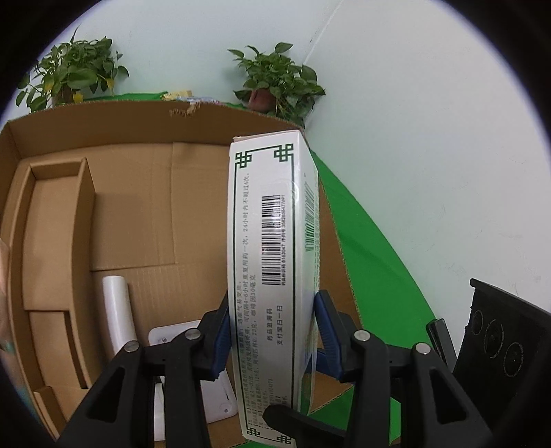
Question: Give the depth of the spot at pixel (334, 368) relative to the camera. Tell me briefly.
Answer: It's 6.6 cm away.

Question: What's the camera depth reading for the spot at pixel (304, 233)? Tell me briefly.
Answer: Roughly 8.6 cm.

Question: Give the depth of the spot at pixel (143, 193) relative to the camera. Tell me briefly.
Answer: Roughly 20.5 cm from the viewpoint.

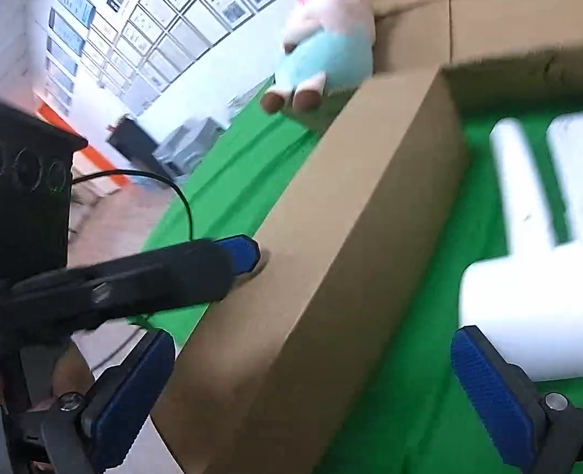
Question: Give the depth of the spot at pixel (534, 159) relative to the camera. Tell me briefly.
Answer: It's 17.3 cm away.

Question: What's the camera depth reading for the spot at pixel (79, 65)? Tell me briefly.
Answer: Roughly 287.8 cm.

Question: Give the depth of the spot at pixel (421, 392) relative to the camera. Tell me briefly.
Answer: Roughly 14.9 cm from the viewpoint.

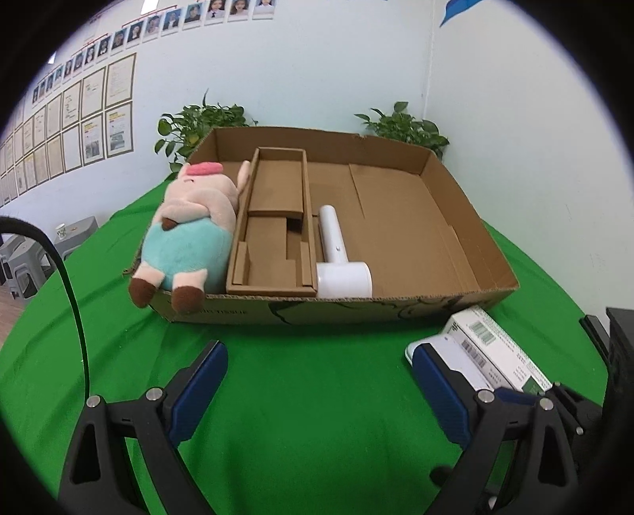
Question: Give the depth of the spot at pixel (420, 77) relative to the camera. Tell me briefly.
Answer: It's 90.4 cm away.

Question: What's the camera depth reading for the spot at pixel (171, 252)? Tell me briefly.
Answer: Roughly 17.8 cm.

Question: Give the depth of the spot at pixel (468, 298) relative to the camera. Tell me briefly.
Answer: Roughly 23.6 cm from the viewpoint.

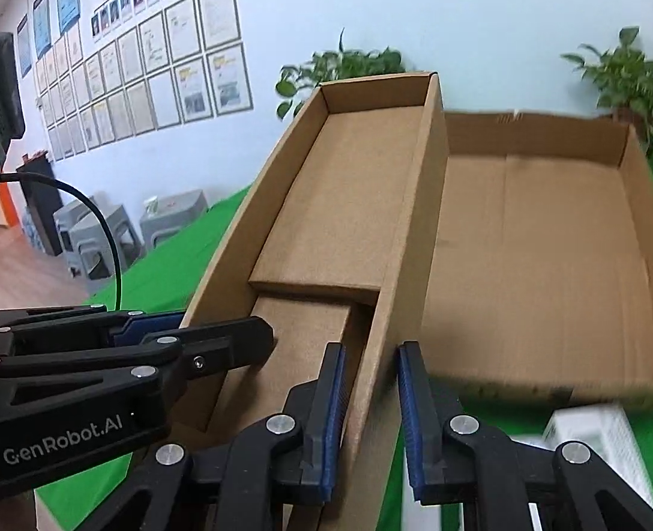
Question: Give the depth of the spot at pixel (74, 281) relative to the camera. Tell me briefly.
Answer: It's 237.4 cm away.

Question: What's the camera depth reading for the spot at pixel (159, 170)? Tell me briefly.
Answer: Roughly 214.4 cm.

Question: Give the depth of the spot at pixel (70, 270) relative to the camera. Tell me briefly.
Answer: Roughly 255.5 cm from the viewpoint.

